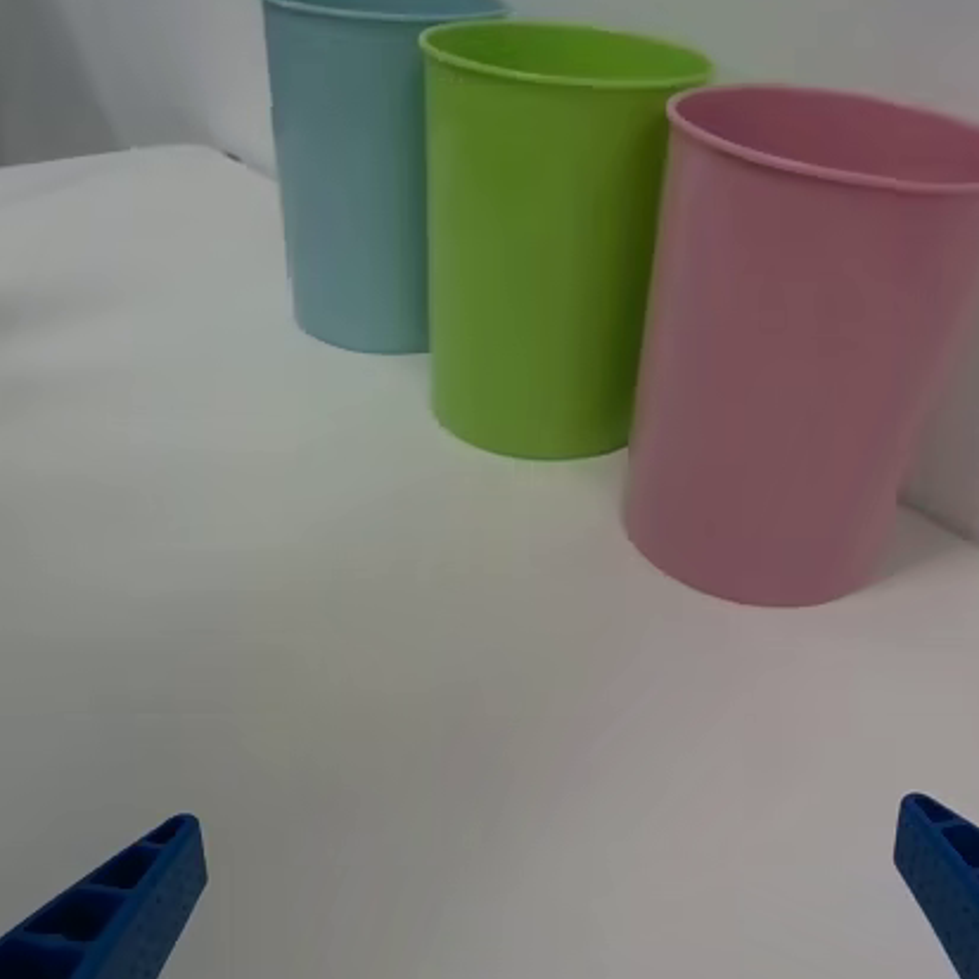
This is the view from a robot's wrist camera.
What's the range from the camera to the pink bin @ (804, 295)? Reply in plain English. Its depth is about 39.0 centimetres.
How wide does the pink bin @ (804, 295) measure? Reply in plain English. About 14.1 centimetres across.
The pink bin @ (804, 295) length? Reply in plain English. 26.4 centimetres end to end.
